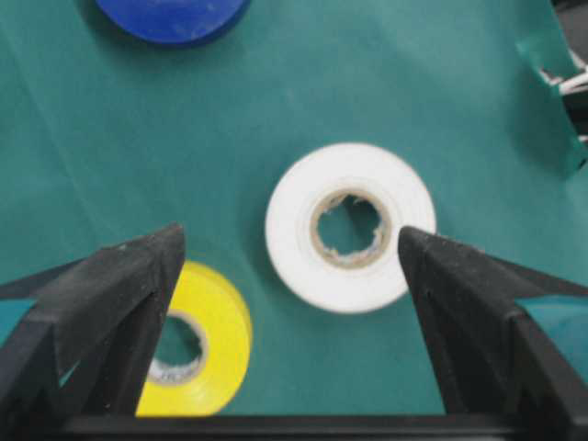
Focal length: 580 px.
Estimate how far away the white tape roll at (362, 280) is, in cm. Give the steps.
Physical span ≈ 7.9 cm
Edges: (310, 302), (383, 150)
Span in the image = √((383 − 310)² + (302 − 150)²) = 169 px
Depth = focal length × physical span ÷ span in the image = 580 × 7.9 ÷ 169 = 27.1 cm
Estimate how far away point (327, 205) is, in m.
0.28
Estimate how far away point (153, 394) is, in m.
0.28
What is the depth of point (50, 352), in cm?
8.9
